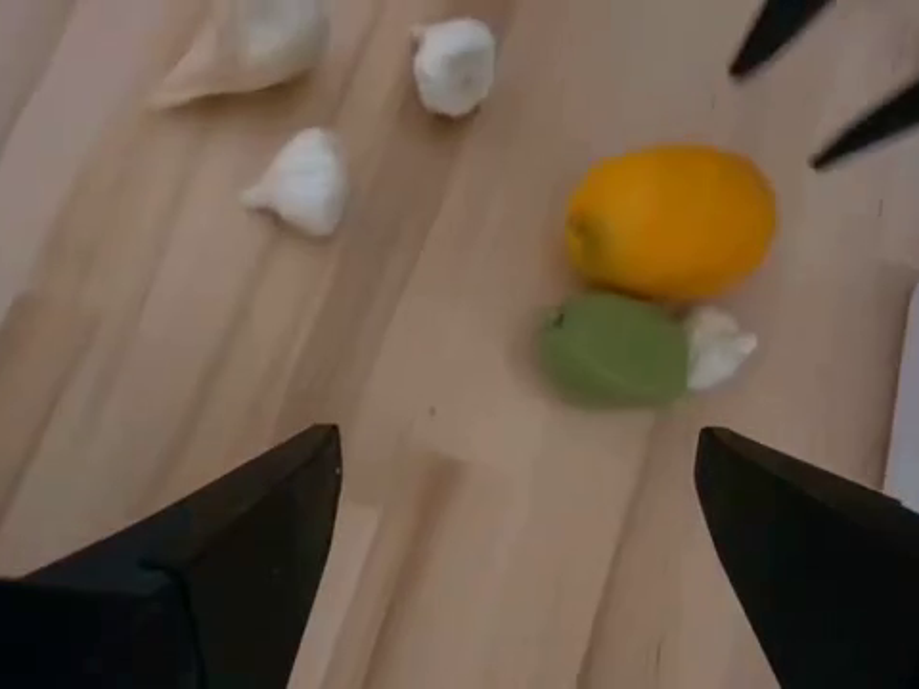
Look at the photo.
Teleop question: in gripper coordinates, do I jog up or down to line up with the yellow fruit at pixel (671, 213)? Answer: Go up.
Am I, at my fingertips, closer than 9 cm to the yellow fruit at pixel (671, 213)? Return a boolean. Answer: False
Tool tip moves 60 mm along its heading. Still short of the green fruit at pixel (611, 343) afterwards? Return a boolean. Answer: True
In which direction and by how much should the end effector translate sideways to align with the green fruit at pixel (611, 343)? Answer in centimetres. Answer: Probably 3.7 cm to the right.
